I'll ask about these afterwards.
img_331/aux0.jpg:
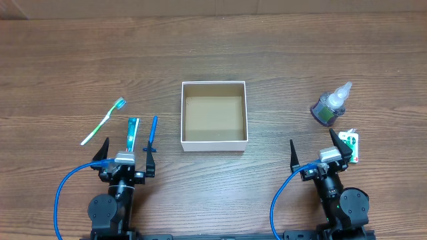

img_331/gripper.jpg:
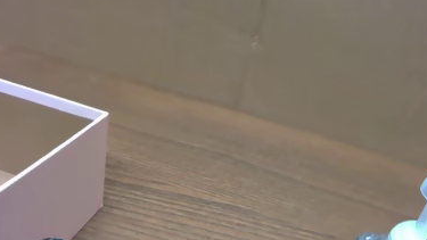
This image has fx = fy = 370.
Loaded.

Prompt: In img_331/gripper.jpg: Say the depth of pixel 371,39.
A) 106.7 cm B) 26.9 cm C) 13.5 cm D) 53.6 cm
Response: D

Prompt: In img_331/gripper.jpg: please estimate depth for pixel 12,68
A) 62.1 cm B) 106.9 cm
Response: A

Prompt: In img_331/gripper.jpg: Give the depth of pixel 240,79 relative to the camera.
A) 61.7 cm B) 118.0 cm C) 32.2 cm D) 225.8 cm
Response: A

